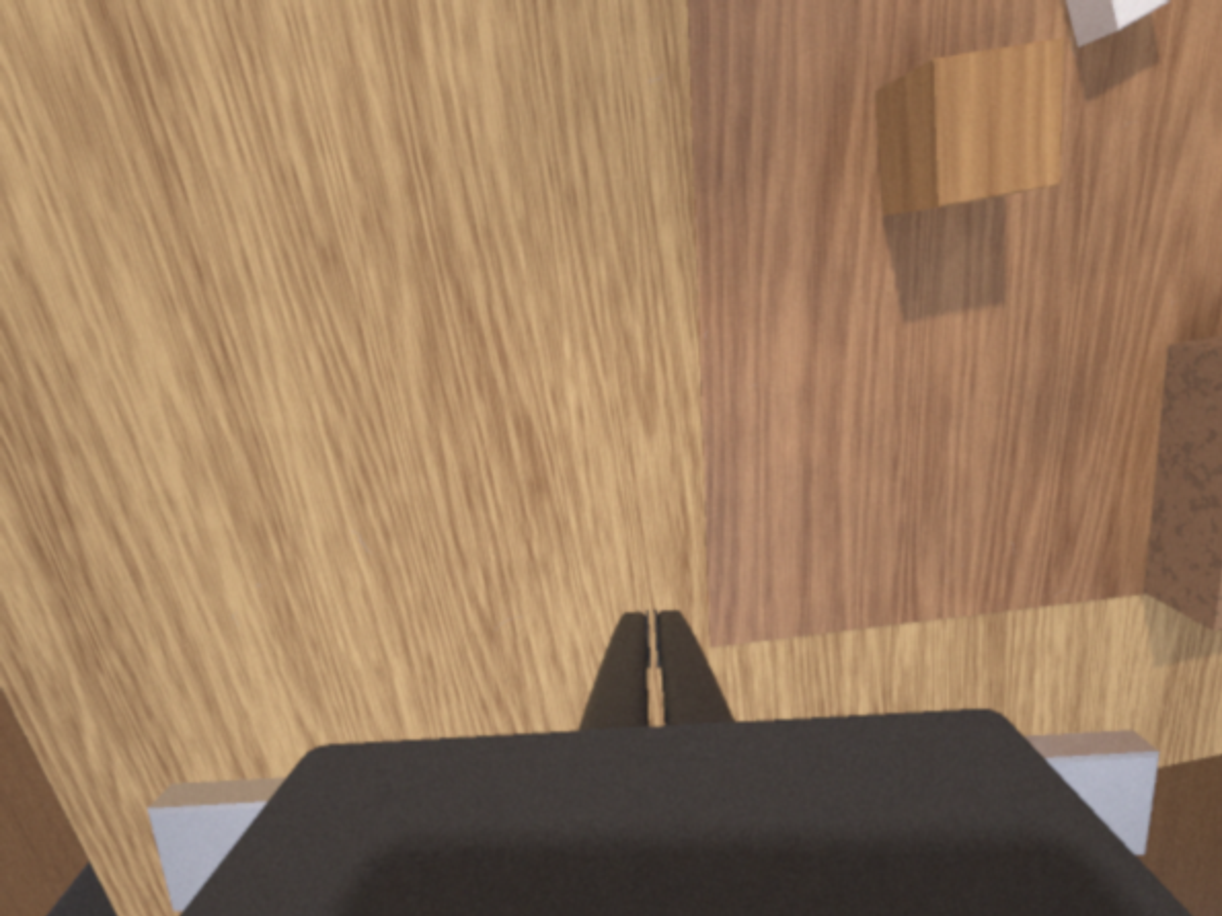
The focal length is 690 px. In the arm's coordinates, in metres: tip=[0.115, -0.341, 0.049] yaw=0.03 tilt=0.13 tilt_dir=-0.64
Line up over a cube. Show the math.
Cube: pixel (972, 128)
Spot straight below the gripper: (615, 487)
Offset right in the image: about 0.103 m
Offset up in the image: about 0.108 m
Image right, in the arm's axes = (cos(yaw), sin(yaw)) = (cos(0.03), sin(0.03)) = (1.000, 0.030)
Image up, in the arm's axes = (-sin(yaw), cos(yaw)) = (-0.030, 1.000)
Move = offset right * image right + offset up * image up = 0.103 * (1.000, 0.030) + 0.108 * (-0.030, 1.000) = (0.100, 0.111) m
Target = tip + move = (0.115, -0.341) + (0.100, 0.111) = (0.215, -0.230) m
Length of the move = sqrt(0.100^2 + 0.111^2) = 0.149 m
Lined up already (within 0.02 m)? 0.149 >= 0.02, so no
